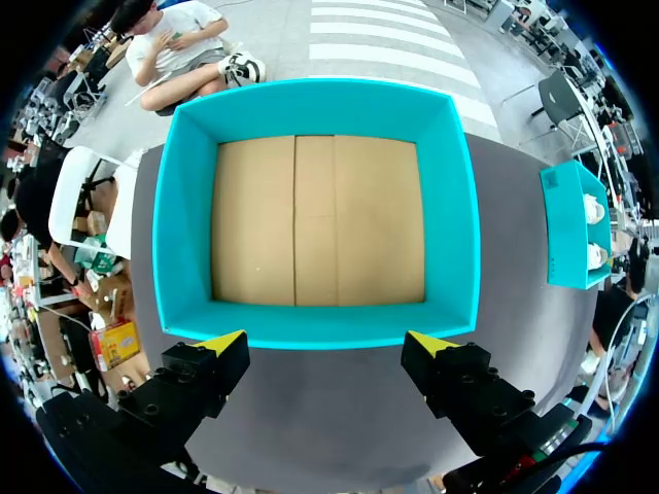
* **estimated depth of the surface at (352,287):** 0.334 m
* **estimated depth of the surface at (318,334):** 0.218 m
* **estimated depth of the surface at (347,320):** 0.265 m
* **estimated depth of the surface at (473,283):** 0.203 m
